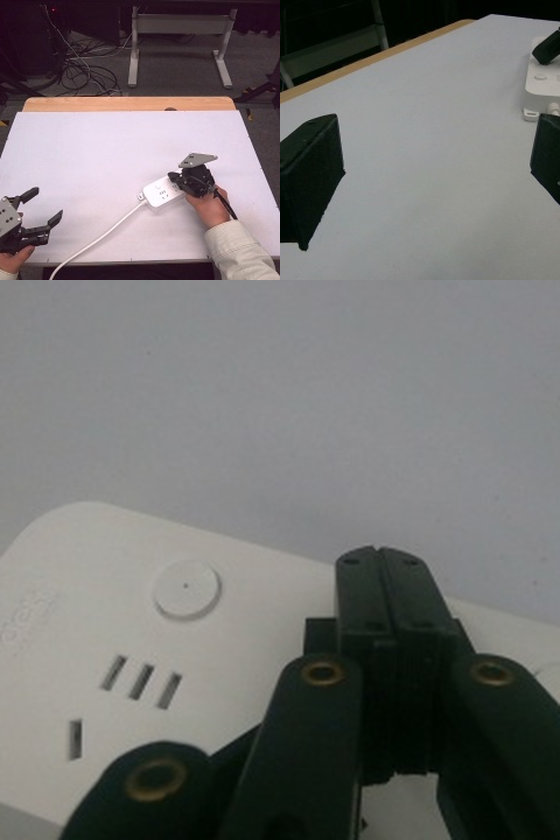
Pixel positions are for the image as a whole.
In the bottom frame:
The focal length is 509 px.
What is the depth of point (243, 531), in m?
0.161
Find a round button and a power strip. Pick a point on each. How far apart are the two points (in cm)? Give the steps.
Round button: pixel (185, 589), depth ≈ 11.3 cm
Power strip: pixel (59, 654), depth ≈ 10.6 cm
Difference in the image plane ≈ 2.8 cm
Depth difference = 11.3 - 10.6 = 0.7 cm
Total distance = √(difference in the image plane² + depth difference²) = √(2.8² + 0.7²) = 2.9 cm
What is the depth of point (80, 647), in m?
0.107
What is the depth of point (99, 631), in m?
0.109
